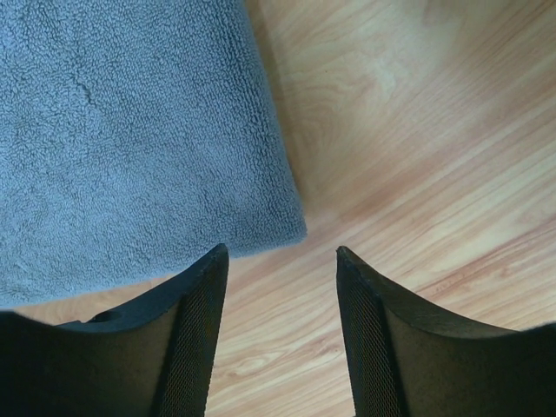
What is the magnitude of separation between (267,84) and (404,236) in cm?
9.7

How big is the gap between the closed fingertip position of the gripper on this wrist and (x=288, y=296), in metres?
0.052

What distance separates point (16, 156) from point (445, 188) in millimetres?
197

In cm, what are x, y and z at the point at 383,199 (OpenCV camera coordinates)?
(4.7, -0.6, 16.1)

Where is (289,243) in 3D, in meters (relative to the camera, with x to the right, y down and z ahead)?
(0.003, 0.015, 0.158)

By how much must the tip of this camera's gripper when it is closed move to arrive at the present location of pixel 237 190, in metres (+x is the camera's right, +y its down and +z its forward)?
(-0.019, -0.029, 0.001)

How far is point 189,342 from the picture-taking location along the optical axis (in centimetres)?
8.9

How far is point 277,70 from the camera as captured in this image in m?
0.144

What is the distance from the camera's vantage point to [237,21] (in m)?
0.124

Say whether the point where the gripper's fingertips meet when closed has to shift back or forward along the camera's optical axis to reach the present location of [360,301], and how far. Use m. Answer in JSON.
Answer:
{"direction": "back", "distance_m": 0.048}

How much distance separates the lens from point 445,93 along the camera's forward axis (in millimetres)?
139

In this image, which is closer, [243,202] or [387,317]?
[387,317]

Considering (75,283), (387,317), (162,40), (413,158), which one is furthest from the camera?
(75,283)

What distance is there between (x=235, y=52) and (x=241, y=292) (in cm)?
12.7

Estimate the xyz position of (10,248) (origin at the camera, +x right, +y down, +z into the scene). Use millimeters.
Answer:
(-140, 19, 171)

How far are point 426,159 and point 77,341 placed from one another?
146 mm

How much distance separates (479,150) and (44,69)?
185 mm

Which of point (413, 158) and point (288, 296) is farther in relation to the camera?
point (288, 296)

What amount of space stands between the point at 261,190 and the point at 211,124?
0.035 meters

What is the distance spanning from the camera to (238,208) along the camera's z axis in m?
0.153

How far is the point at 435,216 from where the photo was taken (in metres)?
0.161

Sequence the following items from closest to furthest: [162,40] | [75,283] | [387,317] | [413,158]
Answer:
[387,317]
[162,40]
[413,158]
[75,283]

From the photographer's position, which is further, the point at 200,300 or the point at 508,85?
the point at 508,85

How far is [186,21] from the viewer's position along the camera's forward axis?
0.125m

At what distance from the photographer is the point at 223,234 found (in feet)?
0.522

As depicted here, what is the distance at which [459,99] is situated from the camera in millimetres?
139

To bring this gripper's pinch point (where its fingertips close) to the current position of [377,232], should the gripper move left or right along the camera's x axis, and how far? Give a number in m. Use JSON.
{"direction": "right", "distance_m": 0.048}
